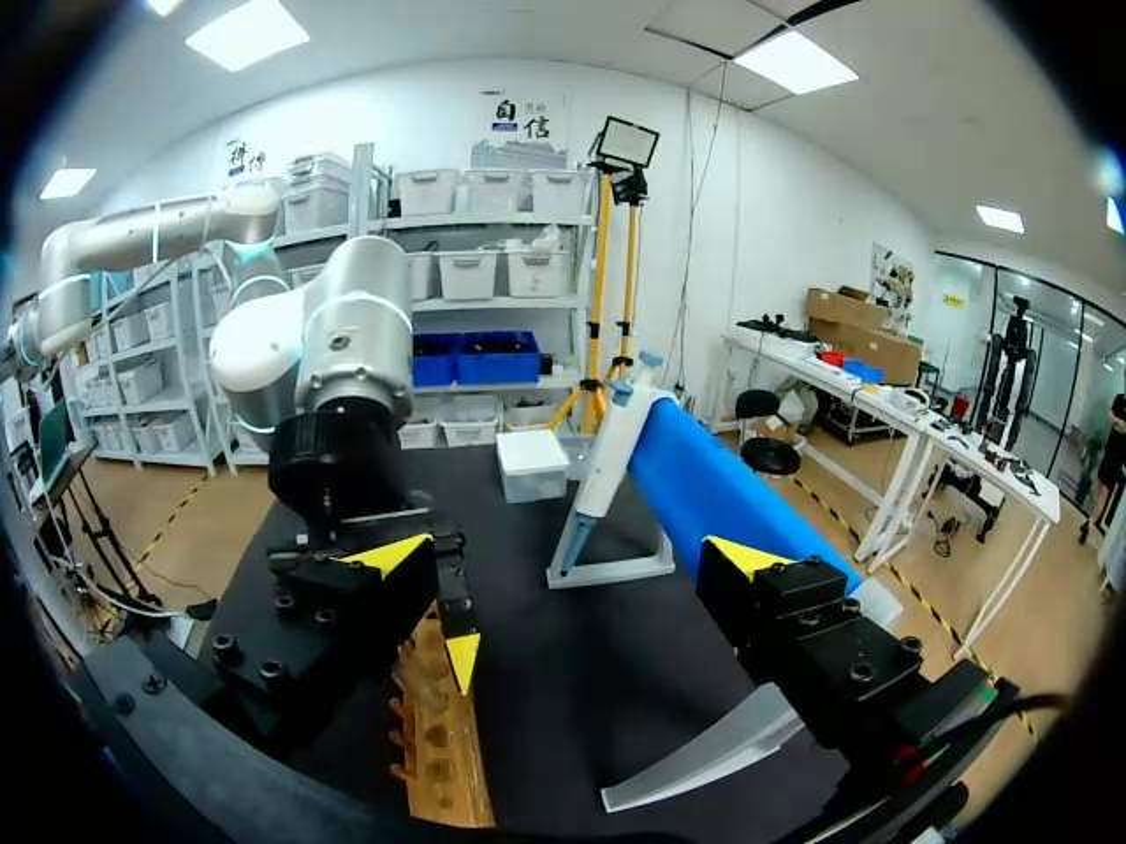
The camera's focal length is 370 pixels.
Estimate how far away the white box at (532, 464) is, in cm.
58.0
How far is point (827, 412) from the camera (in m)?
2.69
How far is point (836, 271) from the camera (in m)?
2.72
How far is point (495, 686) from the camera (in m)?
0.29
